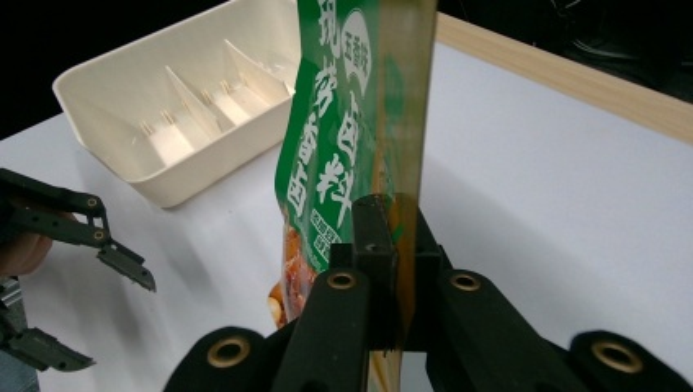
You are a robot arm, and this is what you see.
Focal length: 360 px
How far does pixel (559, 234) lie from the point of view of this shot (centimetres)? 26.3 cm.
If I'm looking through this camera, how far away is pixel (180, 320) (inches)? 10.3 in.
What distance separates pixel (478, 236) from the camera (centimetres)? 27.0 cm.
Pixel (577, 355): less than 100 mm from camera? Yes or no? Yes.
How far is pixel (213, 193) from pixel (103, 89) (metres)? 0.155 m.
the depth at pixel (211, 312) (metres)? 0.262 m.
